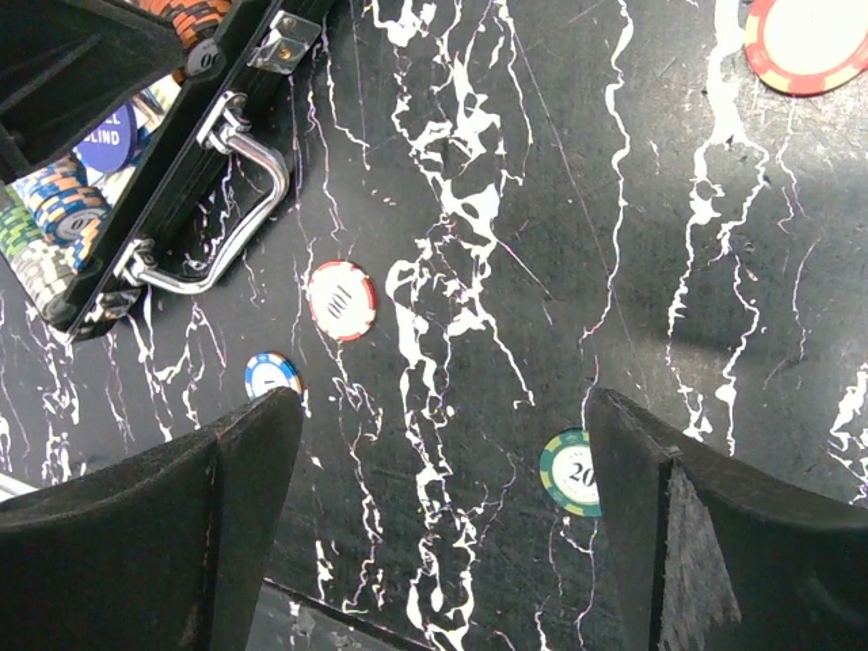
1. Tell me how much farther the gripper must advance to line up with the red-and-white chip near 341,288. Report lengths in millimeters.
121 millimeters
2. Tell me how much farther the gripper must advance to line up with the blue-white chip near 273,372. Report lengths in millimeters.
111 millimeters
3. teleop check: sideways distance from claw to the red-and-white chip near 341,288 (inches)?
left 2.2 inches
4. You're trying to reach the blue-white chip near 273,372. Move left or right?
left
